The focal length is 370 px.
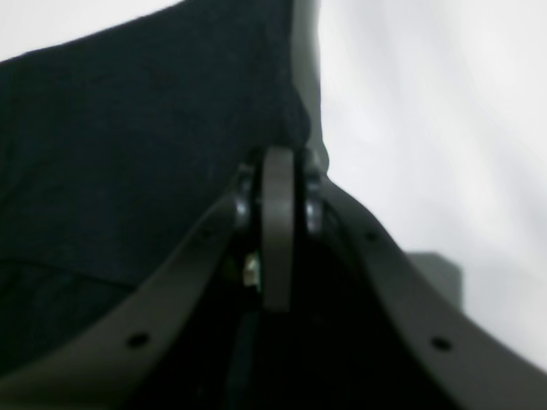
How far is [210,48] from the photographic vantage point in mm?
148

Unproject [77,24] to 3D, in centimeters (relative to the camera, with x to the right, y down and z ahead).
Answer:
(-8.9, -8.3, 17.4)

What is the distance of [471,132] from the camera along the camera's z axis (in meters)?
0.130

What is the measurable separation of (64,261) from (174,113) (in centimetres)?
7.8

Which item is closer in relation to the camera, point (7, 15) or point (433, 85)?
point (433, 85)

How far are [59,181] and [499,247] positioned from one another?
0.574ft

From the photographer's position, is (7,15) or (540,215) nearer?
(540,215)

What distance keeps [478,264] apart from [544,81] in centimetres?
6.7

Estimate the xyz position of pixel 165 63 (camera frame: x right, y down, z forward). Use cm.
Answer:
(-4.4, -5.7, 15.4)

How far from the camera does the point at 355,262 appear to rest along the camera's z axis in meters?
0.078

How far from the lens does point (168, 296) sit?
0.068 meters

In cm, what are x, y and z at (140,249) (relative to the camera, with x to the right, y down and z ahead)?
(-5.4, 1.8, 15.4)

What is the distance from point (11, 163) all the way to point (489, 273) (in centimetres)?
19.9

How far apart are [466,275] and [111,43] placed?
0.549 feet

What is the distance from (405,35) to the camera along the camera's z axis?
139 mm

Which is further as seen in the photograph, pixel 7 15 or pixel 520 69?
pixel 7 15

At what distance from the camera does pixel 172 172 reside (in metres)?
0.153

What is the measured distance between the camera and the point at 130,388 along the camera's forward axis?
0.157 feet

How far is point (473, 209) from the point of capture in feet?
0.416

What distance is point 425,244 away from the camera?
0.131 m
